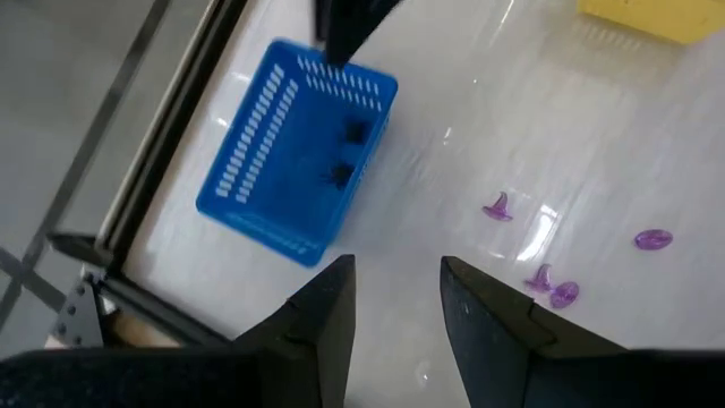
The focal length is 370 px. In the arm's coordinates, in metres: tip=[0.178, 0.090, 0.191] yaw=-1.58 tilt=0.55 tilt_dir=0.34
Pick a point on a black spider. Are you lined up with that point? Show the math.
Black spider: pixel (335, 177)
Going straight down, the gripper lands at: (429, 269)
Error right in the picture ≈ -0.079 m
Error up in the picture ≈ 0.080 m
Picture right, in the arm's axes = (cos(yaw), sin(yaw)) = (cos(-1.58), sin(-1.58)) = (-0.009, -1.000)
Picture up, in the arm's axes = (-sin(yaw), cos(yaw)) = (1.000, -0.009)
Move = error right * picture right + error up * picture up = -0.079 * (-0.009, -1.000) + 0.080 * (1.000, -0.009) = (0.081, 0.078) m
New position = tip + move = (0.178, 0.090) + (0.081, 0.078) = (0.259, 0.168) m
Length of the move = sqrt(0.081^2 + 0.078^2) = 0.112 m
Lined up (within 0.02 m)? 0.112 >= 0.02, so no
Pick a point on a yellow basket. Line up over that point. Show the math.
Yellow basket: pixel (683, 20)
Going straight down, the gripper lands at: (429, 269)
Error right in the picture ≈ 0.182 m
Error up in the picture ≈ 0.170 m
Picture right, in the arm's axes = (cos(yaw), sin(yaw)) = (cos(-1.58), sin(-1.58)) = (-0.009, -1.000)
Picture up, in the arm's axes = (-sin(yaw), cos(yaw)) = (1.000, -0.009)
Move = error right * picture right + error up * picture up = 0.182 * (-0.009, -1.000) + 0.170 * (1.000, -0.009) = (0.168, -0.184) m
New position = tip + move = (0.178, 0.090) + (0.168, -0.184) = (0.346, -0.094) m
Length of the move = sqrt(0.168^2 + (-0.184)^2) = 0.249 m
Lined up to begin with (within 0.02 m)? 0.249 >= 0.02, so no
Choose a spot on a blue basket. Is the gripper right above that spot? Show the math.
Blue basket: pixel (310, 120)
Going straight down, the gripper lands at: (429, 269)
Error right in the picture ≈ -0.102 m
Error up in the picture ≈ 0.134 m
Picture right, in the arm's axes = (cos(yaw), sin(yaw)) = (cos(-1.58), sin(-1.58)) = (-0.009, -1.000)
Picture up, in the arm's axes = (-sin(yaw), cos(yaw)) = (1.000, -0.009)
Move = error right * picture right + error up * picture up = -0.102 * (-0.009, -1.000) + 0.134 * (1.000, -0.009) = (0.135, 0.101) m
New position = tip + move = (0.178, 0.090) + (0.135, 0.101) = (0.313, 0.191) m
Length of the move = sqrt(0.135^2 + 0.101^2) = 0.169 m
Lined up (within 0.02 m)? 0.169 >= 0.02, so no
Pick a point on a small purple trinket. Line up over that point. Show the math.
Small purple trinket: pixel (653, 239)
Going straight down, the gripper lands at: (429, 269)
Error right in the picture ≈ 0.166 m
Error up in the picture ≈ 0.021 m
Picture right, in the arm's axes = (cos(yaw), sin(yaw)) = (cos(-1.58), sin(-1.58)) = (-0.009, -1.000)
Picture up, in the arm's axes = (-sin(yaw), cos(yaw)) = (1.000, -0.009)
Move = error right * picture right + error up * picture up = 0.166 * (-0.009, -1.000) + 0.021 * (1.000, -0.009) = (0.020, -0.166) m
New position = tip + move = (0.178, 0.090) + (0.020, -0.166) = (0.198, -0.076) m
Length of the move = sqrt(0.020^2 + (-0.166)^2) = 0.167 m
Lined up to begin with (within 0.02 m)? 0.167 >= 0.02, so no
